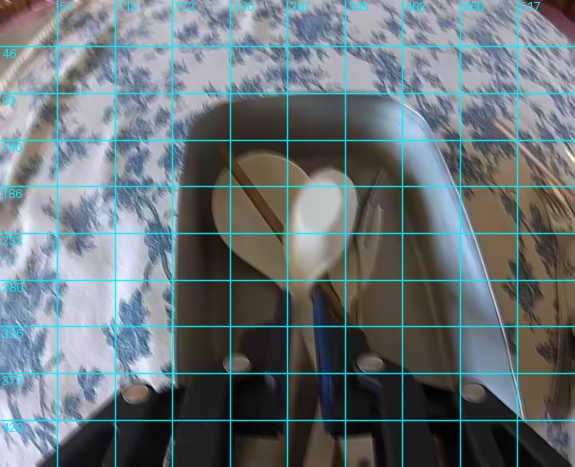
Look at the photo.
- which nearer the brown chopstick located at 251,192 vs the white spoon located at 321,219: The white spoon
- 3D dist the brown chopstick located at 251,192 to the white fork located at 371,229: 6.4 centimetres
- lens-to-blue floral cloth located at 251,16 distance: 31.7 centimetres
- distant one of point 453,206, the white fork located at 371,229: The white fork located at 371,229
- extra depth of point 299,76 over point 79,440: 20.7 centimetres
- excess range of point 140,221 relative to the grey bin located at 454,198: 5.4 centimetres
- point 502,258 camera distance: 17.7 centimetres
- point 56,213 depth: 19.1 centimetres
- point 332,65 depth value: 26.5 centimetres
